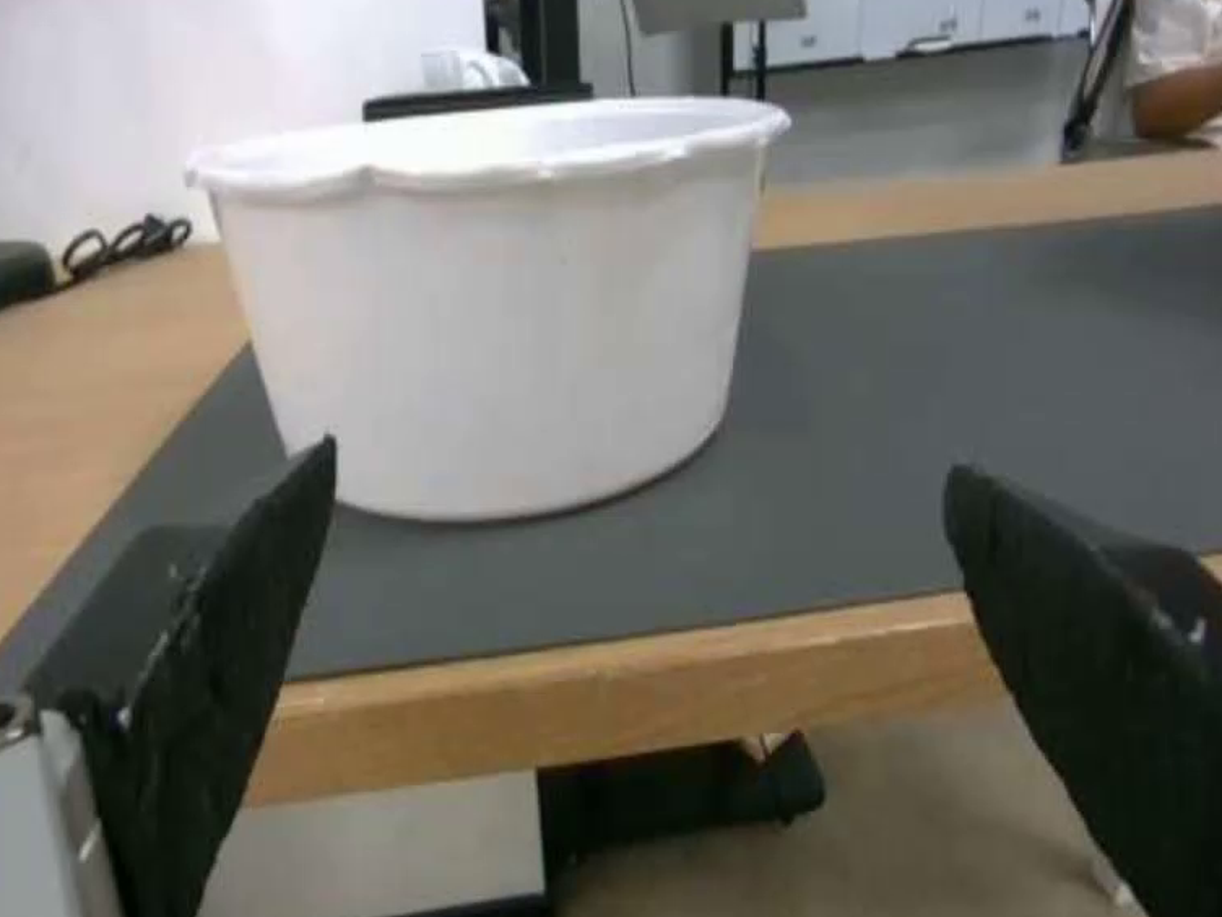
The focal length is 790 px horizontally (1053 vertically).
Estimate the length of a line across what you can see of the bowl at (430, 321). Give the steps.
Actual size ≈ 18.1 cm
Edges: (252, 340), (743, 288)
Size in the image = √((743 - 252)² + (340 - 288)²) = 494 px
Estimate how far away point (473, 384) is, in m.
0.26
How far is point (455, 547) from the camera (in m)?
0.28
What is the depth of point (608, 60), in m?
2.88
